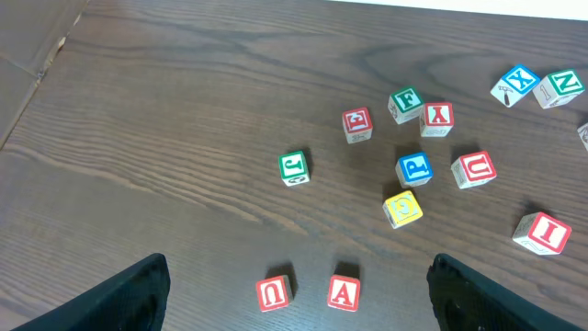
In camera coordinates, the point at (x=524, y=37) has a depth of 0.39 m.
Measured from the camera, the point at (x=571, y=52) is 0.37 m away.
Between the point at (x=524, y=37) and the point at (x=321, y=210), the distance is 0.35 m.
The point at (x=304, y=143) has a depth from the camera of 0.39 m.
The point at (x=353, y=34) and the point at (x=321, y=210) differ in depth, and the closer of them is the point at (x=321, y=210).
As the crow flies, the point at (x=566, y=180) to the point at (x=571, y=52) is 0.17 m.
